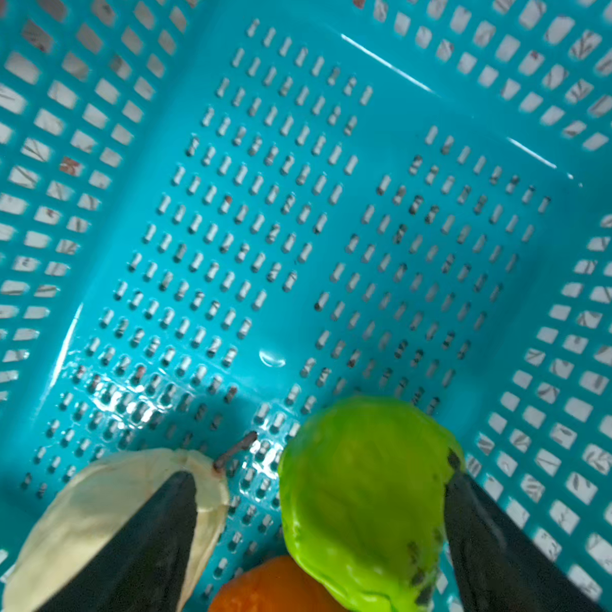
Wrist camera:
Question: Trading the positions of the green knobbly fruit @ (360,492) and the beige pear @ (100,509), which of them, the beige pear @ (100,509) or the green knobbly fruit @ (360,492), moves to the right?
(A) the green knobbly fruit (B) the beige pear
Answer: B

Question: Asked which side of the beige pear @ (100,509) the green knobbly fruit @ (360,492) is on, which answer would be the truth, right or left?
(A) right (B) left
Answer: A

